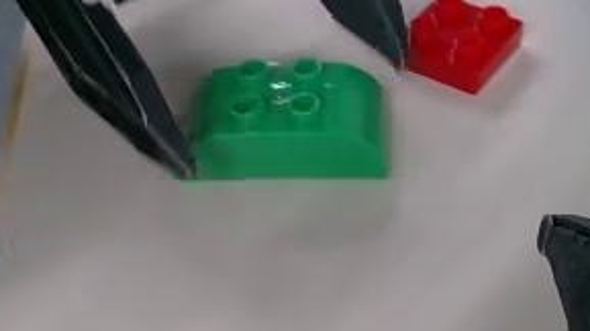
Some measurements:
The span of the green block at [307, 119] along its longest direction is 0.057 metres.
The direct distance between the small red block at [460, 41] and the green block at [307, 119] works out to 0.060 metres.
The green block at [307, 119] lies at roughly 0.230 metres from the camera.
